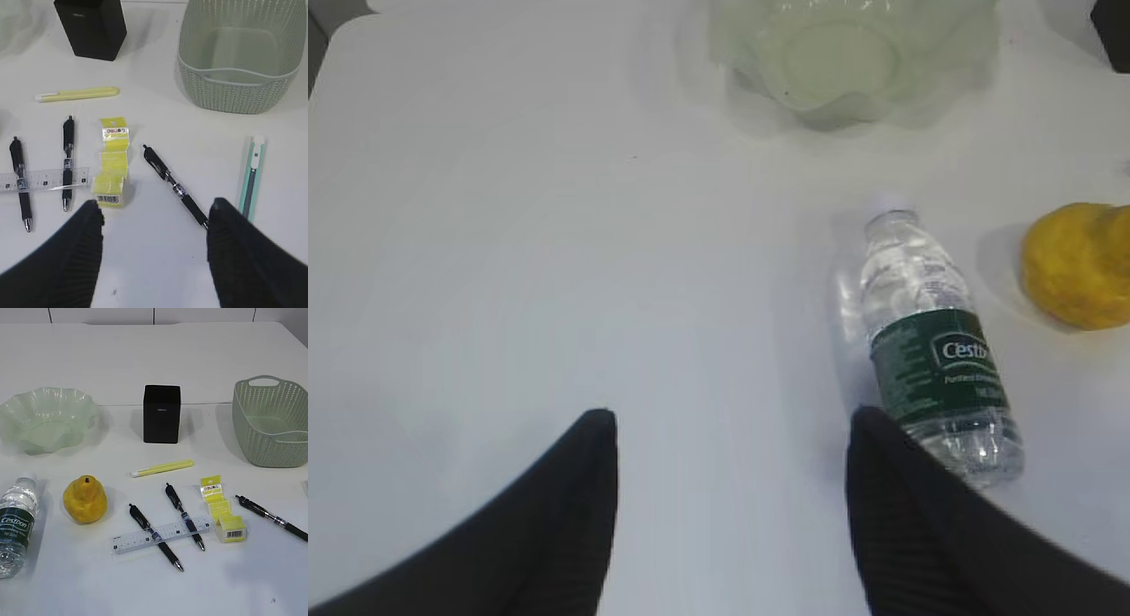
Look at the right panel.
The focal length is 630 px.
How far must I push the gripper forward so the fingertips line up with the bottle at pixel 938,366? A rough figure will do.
183 mm

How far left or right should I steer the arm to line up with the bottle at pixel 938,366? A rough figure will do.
107 mm to the right

